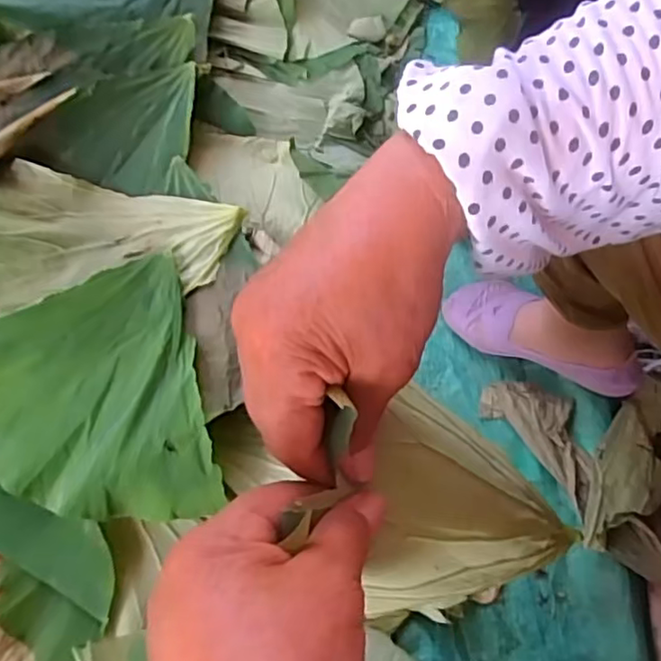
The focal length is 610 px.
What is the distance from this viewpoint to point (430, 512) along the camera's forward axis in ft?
1.020

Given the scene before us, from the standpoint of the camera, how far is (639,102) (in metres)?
0.235

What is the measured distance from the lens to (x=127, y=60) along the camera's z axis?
83.1 cm

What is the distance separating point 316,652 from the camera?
0.637ft

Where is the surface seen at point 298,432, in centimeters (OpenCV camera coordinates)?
(-1.1, 4.0, 24.5)

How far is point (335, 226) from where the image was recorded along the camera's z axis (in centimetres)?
24.1

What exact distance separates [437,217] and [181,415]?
501 mm

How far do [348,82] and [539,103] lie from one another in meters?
0.747

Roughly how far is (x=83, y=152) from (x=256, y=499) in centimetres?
67.4

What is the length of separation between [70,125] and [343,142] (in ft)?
1.171

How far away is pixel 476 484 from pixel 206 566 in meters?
0.183

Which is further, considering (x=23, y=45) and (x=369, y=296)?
(x=23, y=45)

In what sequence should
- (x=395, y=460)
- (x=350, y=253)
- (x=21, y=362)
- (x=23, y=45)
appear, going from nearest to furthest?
(x=350, y=253), (x=395, y=460), (x=21, y=362), (x=23, y=45)

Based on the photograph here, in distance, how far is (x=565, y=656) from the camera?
64.7 cm

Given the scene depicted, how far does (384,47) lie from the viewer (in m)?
0.995

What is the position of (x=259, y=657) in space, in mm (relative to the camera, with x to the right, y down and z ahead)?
(-19, 96, 188)

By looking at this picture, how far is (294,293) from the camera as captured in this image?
23.4cm

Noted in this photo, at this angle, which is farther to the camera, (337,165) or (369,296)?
(337,165)

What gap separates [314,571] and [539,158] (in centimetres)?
17.8

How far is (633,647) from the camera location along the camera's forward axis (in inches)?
23.79

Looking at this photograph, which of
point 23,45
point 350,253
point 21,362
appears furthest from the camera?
point 23,45

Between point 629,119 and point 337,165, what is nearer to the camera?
point 629,119

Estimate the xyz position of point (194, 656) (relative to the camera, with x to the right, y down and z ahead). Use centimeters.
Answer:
(-3.9, 9.8, 19.3)
